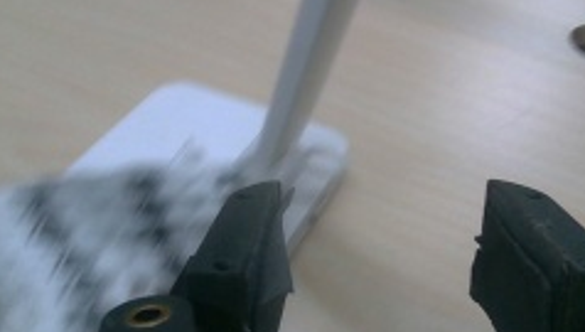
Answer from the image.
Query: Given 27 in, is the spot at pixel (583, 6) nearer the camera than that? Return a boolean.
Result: True
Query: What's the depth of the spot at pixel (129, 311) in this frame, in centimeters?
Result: 6.9 cm
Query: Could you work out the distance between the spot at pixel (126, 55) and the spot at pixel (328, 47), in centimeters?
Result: 22.4 cm
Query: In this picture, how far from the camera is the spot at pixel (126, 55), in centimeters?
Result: 36.1 cm
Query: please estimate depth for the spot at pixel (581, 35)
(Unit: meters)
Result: 0.372 m
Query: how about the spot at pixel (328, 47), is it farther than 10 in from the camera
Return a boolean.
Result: False
